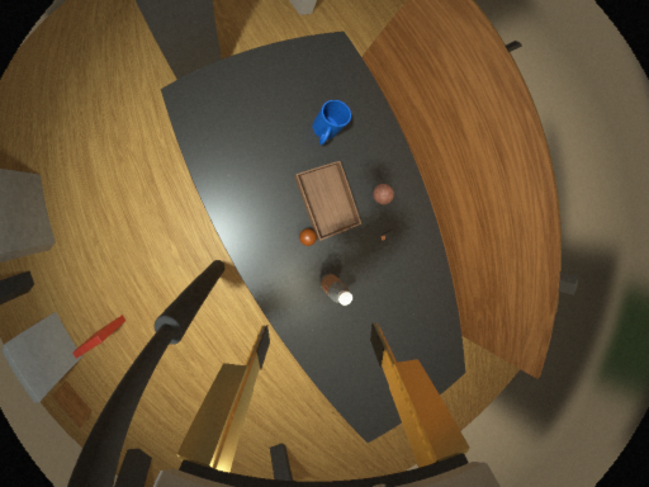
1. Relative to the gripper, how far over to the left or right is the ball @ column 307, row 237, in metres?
left by 0.026 m
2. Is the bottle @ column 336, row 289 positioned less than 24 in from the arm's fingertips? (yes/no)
yes
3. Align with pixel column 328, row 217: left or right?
right
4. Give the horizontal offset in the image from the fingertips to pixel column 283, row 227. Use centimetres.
left by 8.7 cm
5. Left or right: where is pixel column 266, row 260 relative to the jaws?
left
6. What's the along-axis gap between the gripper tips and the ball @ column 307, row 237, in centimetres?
approximately 38.1 cm
